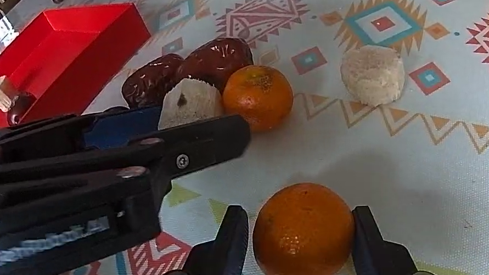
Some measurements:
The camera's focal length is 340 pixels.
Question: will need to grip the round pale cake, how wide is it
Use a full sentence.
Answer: Side to side, the width of the round pale cake is about 3.2 centimeters.

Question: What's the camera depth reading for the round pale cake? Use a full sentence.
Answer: As far as I can tell, the round pale cake is 15.4 centimeters from the camera.

